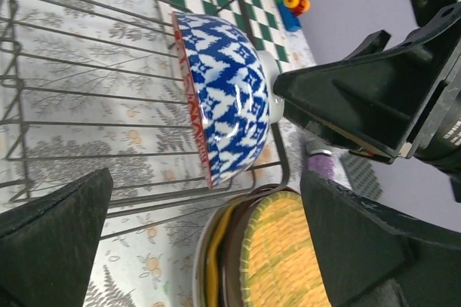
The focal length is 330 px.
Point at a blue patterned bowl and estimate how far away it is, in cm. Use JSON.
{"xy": [229, 72], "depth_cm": 16.5}
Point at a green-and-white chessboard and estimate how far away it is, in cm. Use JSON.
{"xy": [271, 41], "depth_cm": 63.3}
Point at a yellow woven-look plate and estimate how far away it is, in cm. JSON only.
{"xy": [283, 287], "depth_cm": 34.2}
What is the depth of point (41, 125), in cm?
28.4
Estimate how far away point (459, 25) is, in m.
0.184
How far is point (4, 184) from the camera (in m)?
0.251
